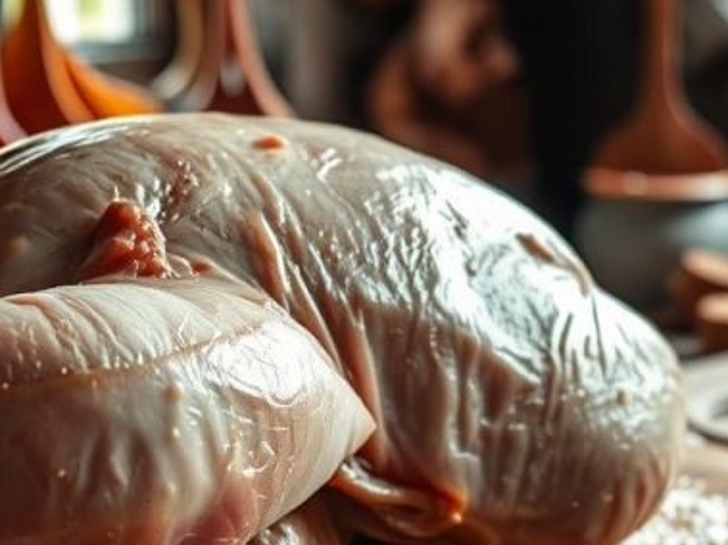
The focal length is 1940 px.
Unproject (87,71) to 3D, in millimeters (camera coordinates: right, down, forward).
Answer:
(-279, -202, 1965)

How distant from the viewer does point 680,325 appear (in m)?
2.08

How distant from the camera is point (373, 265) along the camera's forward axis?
1.03 meters

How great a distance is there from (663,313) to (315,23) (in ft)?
2.03

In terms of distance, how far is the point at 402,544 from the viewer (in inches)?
41.3

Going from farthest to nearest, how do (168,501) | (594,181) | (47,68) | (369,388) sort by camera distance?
(594,181) > (47,68) > (369,388) > (168,501)

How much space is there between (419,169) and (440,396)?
0.15 metres

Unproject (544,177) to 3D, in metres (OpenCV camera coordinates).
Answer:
(0.25, -0.13, 2.75)

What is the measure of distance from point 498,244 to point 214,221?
0.58 feet

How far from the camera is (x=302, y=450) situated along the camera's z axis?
0.91 meters

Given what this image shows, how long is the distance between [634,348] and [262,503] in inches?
12.1

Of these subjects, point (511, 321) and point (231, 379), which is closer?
point (231, 379)

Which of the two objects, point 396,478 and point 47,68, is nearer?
point 396,478

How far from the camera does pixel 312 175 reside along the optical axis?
106cm

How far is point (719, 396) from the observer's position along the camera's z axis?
156 centimetres

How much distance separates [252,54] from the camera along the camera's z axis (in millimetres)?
2056

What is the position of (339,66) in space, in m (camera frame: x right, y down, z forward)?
(-0.03, -0.26, 2.49)

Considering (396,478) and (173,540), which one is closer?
(173,540)

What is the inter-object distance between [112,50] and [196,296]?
1.45 m

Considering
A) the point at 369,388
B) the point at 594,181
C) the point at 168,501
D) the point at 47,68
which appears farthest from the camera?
the point at 594,181

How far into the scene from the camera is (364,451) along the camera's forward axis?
3.32 ft

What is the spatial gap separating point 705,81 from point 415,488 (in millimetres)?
1570

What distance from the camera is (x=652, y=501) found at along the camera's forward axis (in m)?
1.11
